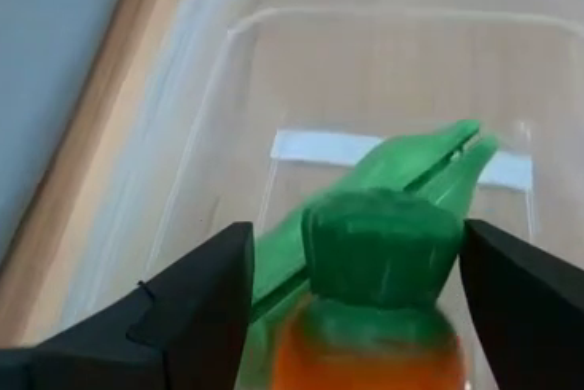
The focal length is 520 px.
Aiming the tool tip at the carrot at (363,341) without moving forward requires 0 mm right and 11 mm down.
